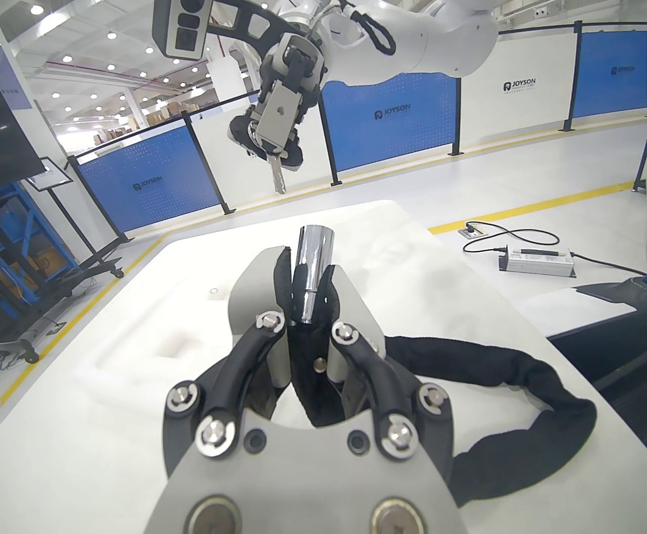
Let me check the distance from the surface at [70, 468] to the chrome lock cylinder located at [312, 253]. I need it in m.
Close to 0.29 metres.
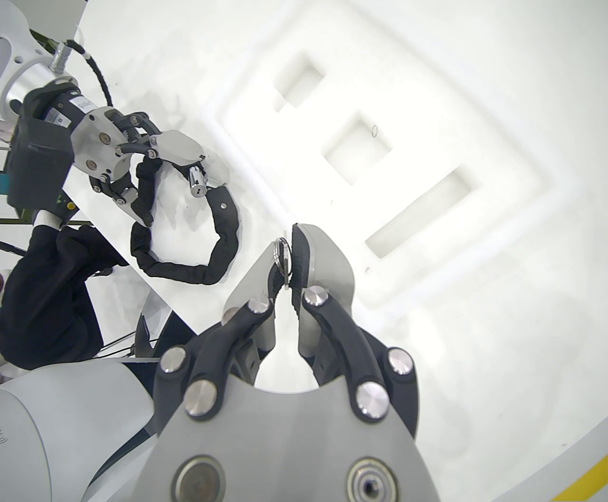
Let me check the distance from the surface at [120, 51] to the surface at [466, 250]. I need it in m.
Close to 0.59 metres.
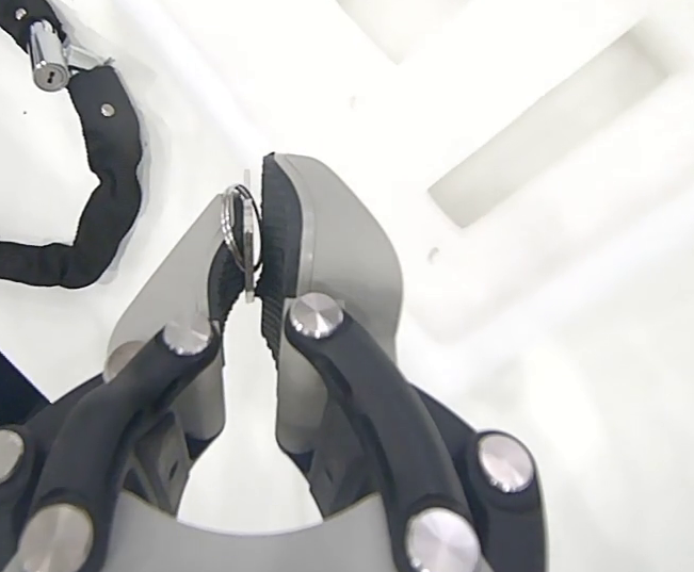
Let me check the distance from the surface at [228, 543] to the key located at [241, 234]. I need it in m.
Close to 0.06 metres.
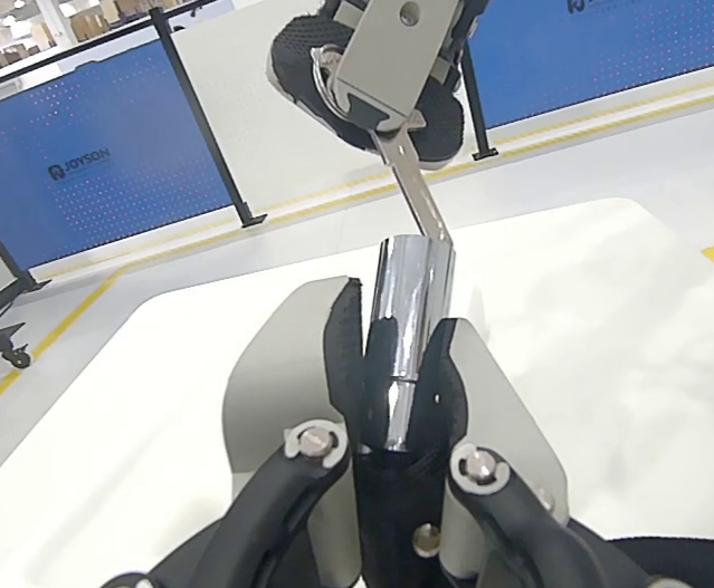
Let me check the distance from the lock located at [407, 324] to the surface at [357, 553]. I need it in m.
Close to 0.05 metres.
